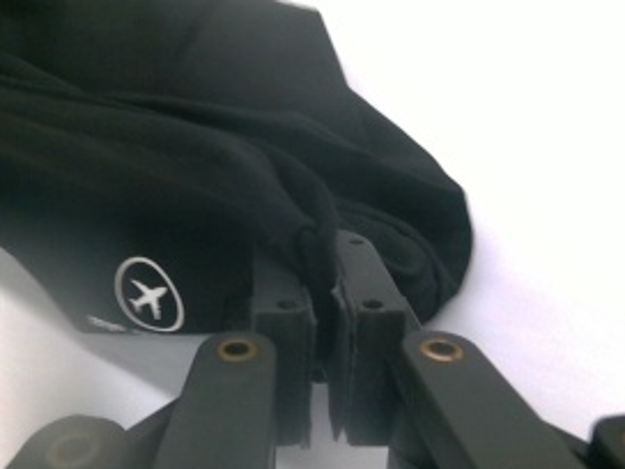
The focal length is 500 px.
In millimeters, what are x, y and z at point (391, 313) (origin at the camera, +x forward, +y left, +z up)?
(77, -12, -12)

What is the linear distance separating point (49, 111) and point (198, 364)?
121mm

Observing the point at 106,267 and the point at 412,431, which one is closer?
the point at 412,431

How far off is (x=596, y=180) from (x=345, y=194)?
0.105 metres

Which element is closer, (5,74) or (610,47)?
(5,74)

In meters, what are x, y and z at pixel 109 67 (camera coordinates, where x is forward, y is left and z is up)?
(0.185, 0.078, 0.064)

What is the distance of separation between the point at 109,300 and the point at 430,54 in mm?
206

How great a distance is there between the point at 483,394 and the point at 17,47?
0.713 feet

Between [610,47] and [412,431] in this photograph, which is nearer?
[412,431]

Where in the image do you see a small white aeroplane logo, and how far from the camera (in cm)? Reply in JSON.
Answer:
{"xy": [150, 295], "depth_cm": 12.1}

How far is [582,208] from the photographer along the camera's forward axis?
0.635ft

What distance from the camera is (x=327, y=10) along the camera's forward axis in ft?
0.966

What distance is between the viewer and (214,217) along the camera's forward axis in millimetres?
109

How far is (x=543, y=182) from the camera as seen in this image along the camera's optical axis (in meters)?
0.202

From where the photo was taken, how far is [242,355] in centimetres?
7.1

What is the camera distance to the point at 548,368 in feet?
0.503

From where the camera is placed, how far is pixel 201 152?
11.9cm

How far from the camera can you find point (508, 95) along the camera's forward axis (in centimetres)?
23.8
